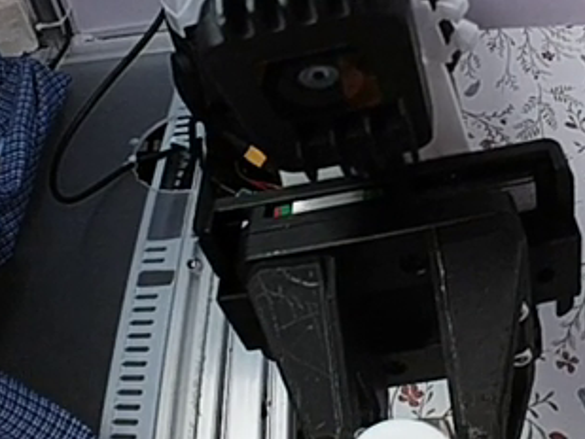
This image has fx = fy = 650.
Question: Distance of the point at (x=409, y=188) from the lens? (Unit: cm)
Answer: Roughly 16.2 cm

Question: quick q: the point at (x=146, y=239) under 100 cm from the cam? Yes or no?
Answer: Yes

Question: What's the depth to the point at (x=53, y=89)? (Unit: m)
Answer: Roughly 0.619 m

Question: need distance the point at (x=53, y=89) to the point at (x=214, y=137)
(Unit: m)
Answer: Roughly 0.228 m

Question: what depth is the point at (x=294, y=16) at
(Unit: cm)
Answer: Roughly 9.5 cm

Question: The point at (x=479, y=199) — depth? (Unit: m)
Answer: Roughly 0.151 m

